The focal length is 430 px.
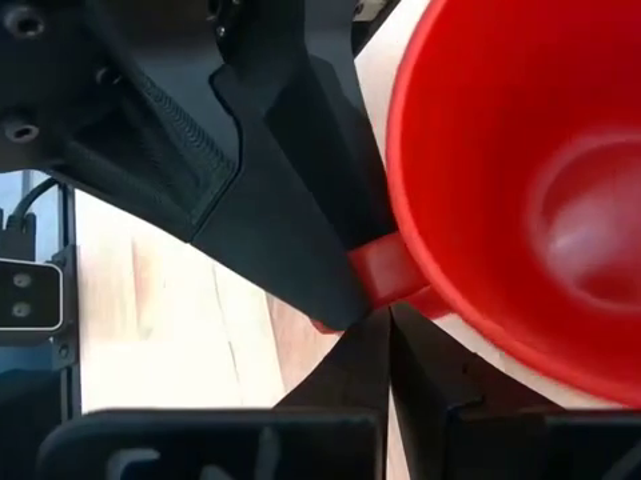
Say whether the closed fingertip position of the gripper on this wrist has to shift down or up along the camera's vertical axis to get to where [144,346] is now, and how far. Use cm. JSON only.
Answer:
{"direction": "down", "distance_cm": 3.9}

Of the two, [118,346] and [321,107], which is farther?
[118,346]

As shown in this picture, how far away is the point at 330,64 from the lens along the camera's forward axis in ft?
0.316

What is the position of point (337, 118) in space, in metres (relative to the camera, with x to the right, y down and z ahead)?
(0.004, -0.026, 0.094)

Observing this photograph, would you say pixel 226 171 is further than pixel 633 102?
No

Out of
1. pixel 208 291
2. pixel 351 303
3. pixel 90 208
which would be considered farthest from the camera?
pixel 90 208

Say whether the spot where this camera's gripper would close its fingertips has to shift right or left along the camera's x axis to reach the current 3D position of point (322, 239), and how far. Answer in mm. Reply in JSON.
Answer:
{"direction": "left", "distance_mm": 18}

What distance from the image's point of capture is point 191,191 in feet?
0.275

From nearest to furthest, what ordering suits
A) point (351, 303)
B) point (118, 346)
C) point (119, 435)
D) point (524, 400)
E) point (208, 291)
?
point (119, 435)
point (524, 400)
point (351, 303)
point (208, 291)
point (118, 346)

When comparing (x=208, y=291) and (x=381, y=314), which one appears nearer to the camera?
(x=381, y=314)

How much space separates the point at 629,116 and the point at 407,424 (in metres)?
0.104

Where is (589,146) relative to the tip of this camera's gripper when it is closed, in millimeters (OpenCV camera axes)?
(62, -47, 16)

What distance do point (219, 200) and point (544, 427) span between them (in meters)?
0.062

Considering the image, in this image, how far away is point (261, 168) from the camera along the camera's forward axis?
0.076m

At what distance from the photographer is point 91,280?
28.6cm

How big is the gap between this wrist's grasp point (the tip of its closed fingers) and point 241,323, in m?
0.118

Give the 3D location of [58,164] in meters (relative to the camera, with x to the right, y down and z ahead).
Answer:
(-0.056, -0.016, 0.097)

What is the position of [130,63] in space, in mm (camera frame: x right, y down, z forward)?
(-30, -28, 70)

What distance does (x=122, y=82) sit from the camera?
8.7 cm

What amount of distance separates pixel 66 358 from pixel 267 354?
159 millimetres

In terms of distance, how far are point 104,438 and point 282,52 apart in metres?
0.086

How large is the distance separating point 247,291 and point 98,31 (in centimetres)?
15.1

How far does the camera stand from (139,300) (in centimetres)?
25.5

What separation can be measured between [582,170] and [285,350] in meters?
0.136

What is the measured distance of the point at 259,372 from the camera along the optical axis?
19.8 cm

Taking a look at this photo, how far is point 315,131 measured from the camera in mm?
98

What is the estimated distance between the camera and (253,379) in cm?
19.9
